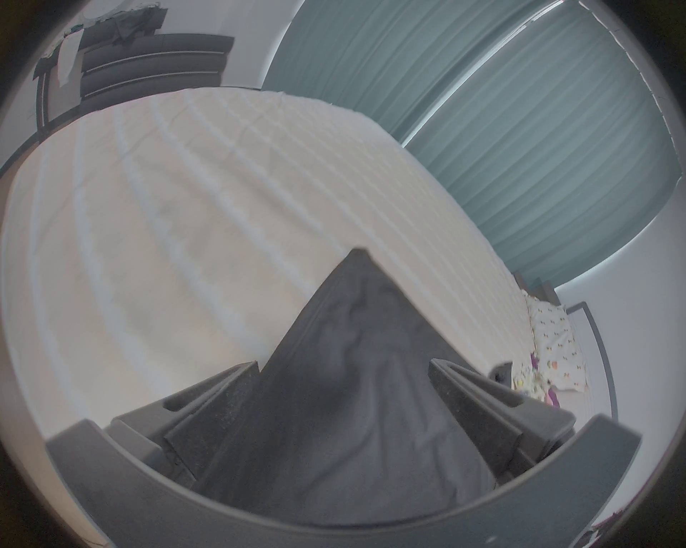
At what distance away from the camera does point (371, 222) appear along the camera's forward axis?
30.5 centimetres

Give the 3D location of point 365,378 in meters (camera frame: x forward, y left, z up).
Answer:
(0.161, -0.021, -0.099)

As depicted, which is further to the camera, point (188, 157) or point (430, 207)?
point (430, 207)

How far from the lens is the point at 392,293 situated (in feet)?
0.76

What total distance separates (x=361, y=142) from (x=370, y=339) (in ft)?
2.03

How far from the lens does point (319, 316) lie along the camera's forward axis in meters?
0.17

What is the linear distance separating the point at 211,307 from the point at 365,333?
14.4 centimetres

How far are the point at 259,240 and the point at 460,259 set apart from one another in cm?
51.5

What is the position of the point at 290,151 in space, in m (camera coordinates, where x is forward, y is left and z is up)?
(0.292, 0.094, 0.222)

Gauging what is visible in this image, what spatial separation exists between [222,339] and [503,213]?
1.68m

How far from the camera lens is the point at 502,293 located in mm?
632

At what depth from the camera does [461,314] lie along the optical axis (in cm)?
33.2

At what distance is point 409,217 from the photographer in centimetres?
40.8

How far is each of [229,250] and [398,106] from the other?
1.52 m

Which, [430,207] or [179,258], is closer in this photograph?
[179,258]

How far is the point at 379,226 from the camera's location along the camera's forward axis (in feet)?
1.04

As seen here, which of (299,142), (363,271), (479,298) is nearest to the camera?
(363,271)

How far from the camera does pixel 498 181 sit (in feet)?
3.19

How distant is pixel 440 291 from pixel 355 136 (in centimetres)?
56.2

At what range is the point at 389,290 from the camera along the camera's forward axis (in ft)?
0.76

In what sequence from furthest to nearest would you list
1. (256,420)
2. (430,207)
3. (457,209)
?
(457,209)
(430,207)
(256,420)

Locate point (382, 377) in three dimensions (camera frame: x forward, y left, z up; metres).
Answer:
(0.169, -0.039, -0.104)
